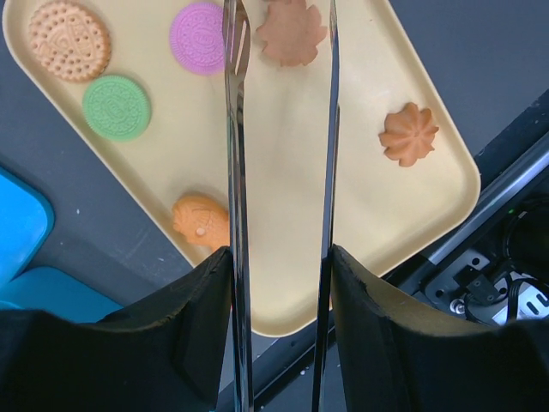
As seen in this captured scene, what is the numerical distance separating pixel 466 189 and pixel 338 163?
106 millimetres

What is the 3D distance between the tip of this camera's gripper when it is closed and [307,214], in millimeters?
118

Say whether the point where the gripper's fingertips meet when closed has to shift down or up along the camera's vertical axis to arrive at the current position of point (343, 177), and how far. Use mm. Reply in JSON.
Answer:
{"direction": "up", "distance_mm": 42}

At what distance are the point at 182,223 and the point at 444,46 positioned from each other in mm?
230

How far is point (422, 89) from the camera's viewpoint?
0.243 meters

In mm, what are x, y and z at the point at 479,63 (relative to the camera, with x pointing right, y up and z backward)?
(149, 107, -246)

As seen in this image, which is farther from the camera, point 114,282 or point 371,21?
point 114,282

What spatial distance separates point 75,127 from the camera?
22.6 centimetres

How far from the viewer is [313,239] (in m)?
0.271

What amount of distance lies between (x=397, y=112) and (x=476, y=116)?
65 mm

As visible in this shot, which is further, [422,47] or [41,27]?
[422,47]

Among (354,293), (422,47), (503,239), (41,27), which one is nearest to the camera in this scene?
(354,293)

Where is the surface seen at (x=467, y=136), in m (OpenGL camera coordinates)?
(0.148, 0.055, -0.261)

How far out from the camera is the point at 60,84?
22.7 cm

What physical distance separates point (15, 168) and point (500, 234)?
381mm

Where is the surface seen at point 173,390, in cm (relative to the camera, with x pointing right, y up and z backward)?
(-2.2, -3.8, -6.9)

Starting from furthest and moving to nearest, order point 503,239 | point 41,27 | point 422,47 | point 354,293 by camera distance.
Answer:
1. point 503,239
2. point 422,47
3. point 41,27
4. point 354,293

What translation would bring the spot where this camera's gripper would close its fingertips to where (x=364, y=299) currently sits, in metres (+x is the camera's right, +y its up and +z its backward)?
(0.021, -0.005, 0.064)

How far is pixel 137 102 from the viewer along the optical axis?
22.9 cm

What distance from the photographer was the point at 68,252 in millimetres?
262

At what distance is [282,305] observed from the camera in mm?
284

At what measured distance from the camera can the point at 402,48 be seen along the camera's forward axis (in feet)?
0.765

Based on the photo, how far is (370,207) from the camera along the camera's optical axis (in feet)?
0.877

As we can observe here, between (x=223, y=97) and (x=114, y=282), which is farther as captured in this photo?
(x=114, y=282)

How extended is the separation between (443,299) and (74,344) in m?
0.303

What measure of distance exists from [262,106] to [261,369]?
242mm

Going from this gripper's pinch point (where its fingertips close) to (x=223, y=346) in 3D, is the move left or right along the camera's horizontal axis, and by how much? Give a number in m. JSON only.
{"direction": "left", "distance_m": 0.021}
